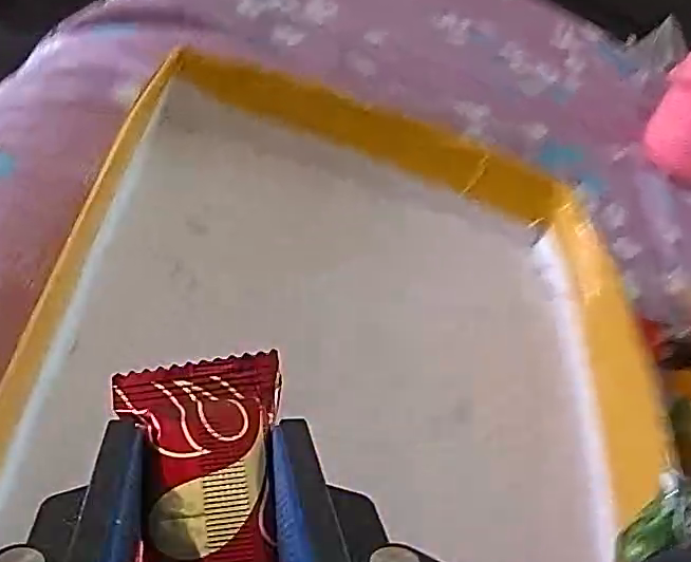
Locate the yellow-edged tray and estimate the distance from the camera (mm).
[343, 129], 314 millimetres
distance camera the surface at [99, 236]
[mm] Roughly is fine.
219 millimetres.
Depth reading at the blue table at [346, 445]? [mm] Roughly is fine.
Not in frame.
How far off is the surface at [22, 422] from whoever took this picture? [mm] Roughly is fine.
168 millimetres.
